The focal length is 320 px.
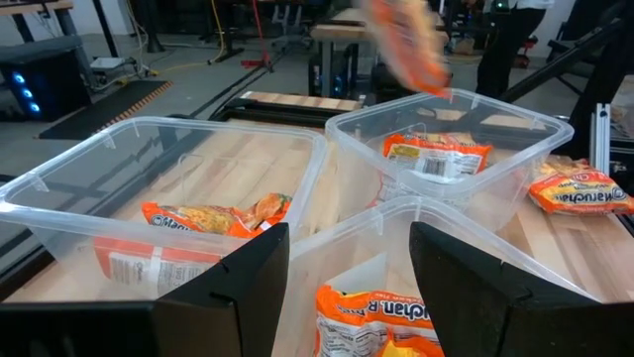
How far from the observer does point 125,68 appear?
3734 mm

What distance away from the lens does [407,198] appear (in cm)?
27.3

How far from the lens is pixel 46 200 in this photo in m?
0.296

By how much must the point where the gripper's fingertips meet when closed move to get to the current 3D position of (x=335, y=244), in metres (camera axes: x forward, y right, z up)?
(0.131, 0.001, -0.028)

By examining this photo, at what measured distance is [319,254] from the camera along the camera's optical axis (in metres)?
0.233

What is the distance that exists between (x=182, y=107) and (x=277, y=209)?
3012 mm

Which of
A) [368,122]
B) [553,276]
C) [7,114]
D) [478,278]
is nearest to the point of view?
[478,278]

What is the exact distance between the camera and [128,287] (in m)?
0.316

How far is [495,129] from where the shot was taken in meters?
0.462

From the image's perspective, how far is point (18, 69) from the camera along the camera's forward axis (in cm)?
258.8

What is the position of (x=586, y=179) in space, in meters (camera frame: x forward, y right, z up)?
(0.466, 0.393, 0.003)

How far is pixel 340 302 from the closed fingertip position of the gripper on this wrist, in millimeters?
147

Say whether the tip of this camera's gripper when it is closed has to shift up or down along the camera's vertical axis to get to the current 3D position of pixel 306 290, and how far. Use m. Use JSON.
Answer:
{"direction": "down", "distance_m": 0.062}

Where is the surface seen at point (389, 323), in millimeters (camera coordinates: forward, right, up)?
(228, 50, -101)

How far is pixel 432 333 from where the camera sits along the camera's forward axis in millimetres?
223

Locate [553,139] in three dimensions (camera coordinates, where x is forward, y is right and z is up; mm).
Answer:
(363, 267, 49)

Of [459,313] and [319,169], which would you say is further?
[319,169]

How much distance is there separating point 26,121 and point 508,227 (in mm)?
3632

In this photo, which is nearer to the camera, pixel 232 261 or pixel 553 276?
pixel 232 261

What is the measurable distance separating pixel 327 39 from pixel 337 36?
7.1 centimetres

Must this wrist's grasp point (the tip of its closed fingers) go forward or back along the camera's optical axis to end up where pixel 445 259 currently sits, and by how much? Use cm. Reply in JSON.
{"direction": "back", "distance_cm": 2.9}

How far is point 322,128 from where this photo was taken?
727 mm

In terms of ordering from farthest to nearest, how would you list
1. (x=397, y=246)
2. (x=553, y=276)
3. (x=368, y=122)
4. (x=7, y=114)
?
1. (x=7, y=114)
2. (x=368, y=122)
3. (x=397, y=246)
4. (x=553, y=276)

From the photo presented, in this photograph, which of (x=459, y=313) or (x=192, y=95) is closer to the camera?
(x=459, y=313)

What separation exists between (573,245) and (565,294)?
1.572 ft

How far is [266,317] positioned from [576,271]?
46.6 cm
